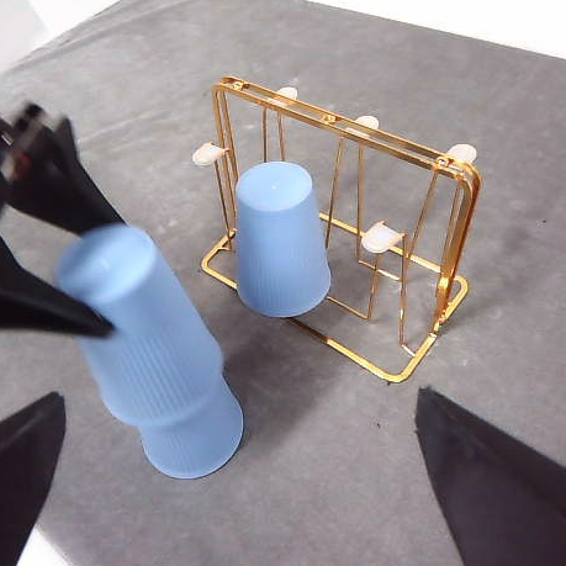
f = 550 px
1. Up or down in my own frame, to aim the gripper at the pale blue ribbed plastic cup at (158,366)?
down
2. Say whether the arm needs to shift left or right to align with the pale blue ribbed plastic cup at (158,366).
left
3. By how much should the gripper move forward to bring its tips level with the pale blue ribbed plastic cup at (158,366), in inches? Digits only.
7.1
